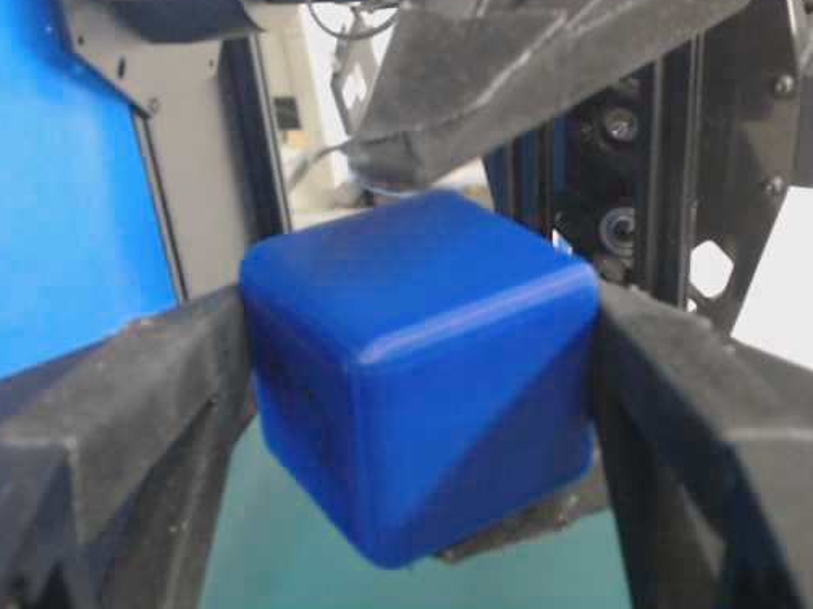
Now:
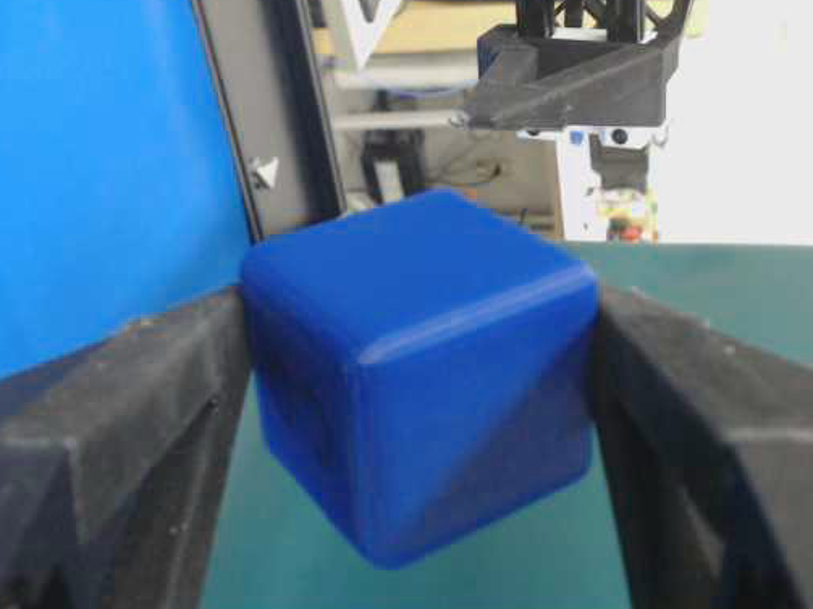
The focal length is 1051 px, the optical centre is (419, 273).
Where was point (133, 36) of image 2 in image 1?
[62, 172]
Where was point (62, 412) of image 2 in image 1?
on the gripper
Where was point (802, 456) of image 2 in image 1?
on the gripper
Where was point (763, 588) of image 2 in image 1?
on the gripper
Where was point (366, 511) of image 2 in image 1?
moved
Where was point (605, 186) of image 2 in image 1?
hidden
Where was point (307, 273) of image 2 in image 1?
moved
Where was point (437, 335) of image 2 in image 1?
moved
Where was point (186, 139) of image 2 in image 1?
[121, 285]
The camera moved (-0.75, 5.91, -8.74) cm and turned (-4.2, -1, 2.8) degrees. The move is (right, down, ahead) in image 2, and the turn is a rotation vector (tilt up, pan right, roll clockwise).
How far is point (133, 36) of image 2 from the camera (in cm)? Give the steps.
In image 1: (62, 172)
Lens distortion: small
With the camera's turn undone = (62, 172) rotated by (4.2, 1, -2.8) degrees = (73, 112)
Disparity in y = 112 − 36 = 76 px
Pixels from centre = 112 − 273 = -161 px
Depth = (focal length × move down − pixels from centre × move ahead) ÷ disparity = (1051 × 5.91 − (-161) × (-8.74)) ÷ 76 = (6211.41 − 1407.14) ÷ 76 = 4804.27 ÷ 76 = 63.2 cm
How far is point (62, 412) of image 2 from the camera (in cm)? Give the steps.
In image 1: it moves with the camera, so can't triangulate
Depth by eye ≈ 9.8 cm
